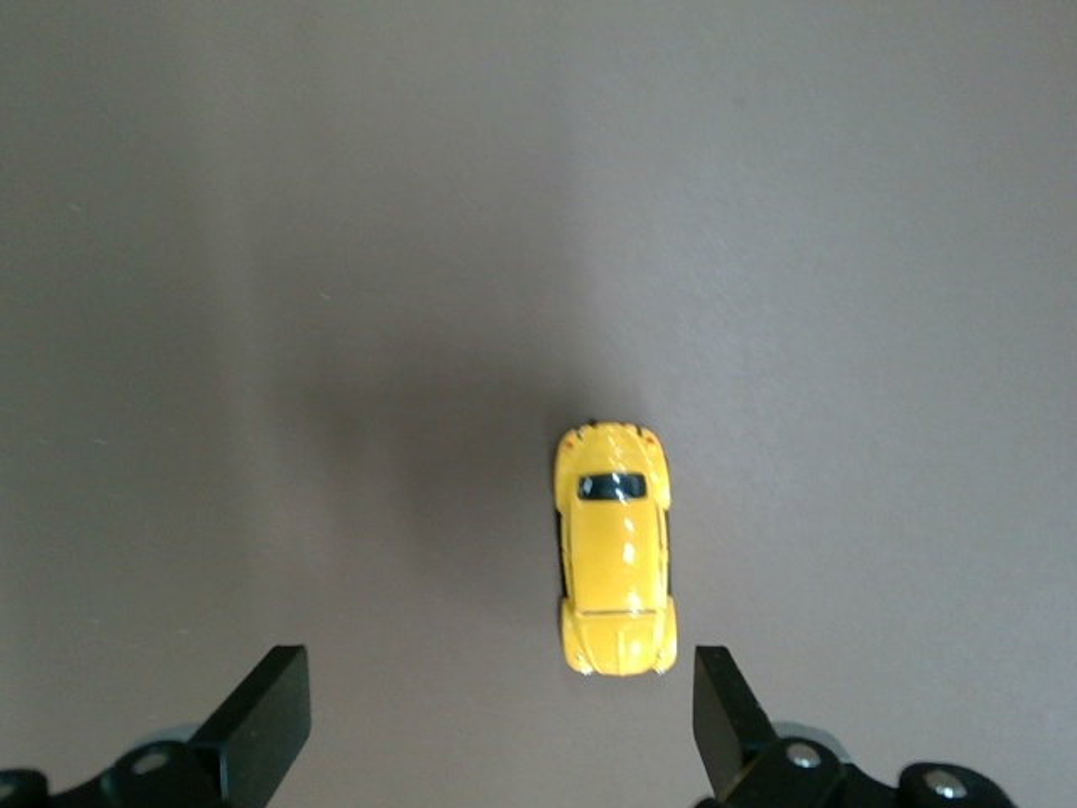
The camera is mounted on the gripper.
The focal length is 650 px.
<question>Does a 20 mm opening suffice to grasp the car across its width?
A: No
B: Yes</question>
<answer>A</answer>
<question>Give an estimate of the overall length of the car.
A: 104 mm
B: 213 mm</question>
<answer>A</answer>
